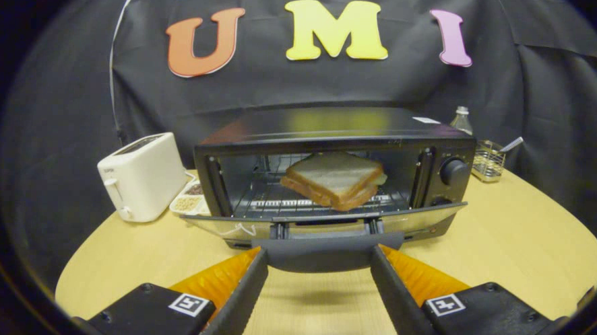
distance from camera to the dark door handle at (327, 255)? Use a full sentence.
The camera is separated from the dark door handle at (327, 255) by 5.5 inches.
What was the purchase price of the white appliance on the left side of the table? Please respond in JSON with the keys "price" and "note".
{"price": null, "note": "The purchase price cannot be determined from the photograph."}
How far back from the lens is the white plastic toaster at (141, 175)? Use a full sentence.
The camera is separated from the white plastic toaster at (141, 175) by 13.3 inches.
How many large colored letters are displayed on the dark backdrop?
There are three large colored letters on the backdrop.
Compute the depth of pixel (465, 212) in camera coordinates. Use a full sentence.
Pixel (465, 212) has a depth from the camera of 12.0 inches.
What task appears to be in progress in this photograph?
Operating a toaster oven containing a sandwich.
